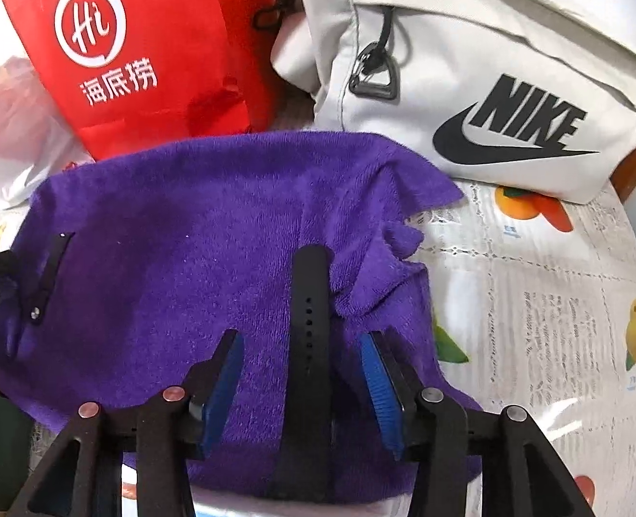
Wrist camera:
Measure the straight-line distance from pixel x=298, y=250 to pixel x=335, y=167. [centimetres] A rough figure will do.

Pixel x=335, y=167 lies at a distance from pixel x=298, y=250 of about 6 centimetres.

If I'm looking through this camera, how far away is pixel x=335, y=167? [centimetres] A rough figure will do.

In camera coordinates, pixel x=335, y=167 has a depth of 19 centimetres.

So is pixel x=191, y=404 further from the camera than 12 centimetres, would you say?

No

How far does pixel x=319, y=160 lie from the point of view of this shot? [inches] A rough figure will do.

Pixel x=319, y=160 lies at roughly 8 inches from the camera.

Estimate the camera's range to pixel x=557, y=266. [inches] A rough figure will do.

The camera is separated from pixel x=557, y=266 by 7 inches.

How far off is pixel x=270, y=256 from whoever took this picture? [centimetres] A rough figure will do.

Relative to the camera, pixel x=270, y=256 sits at a depth of 18 centimetres.

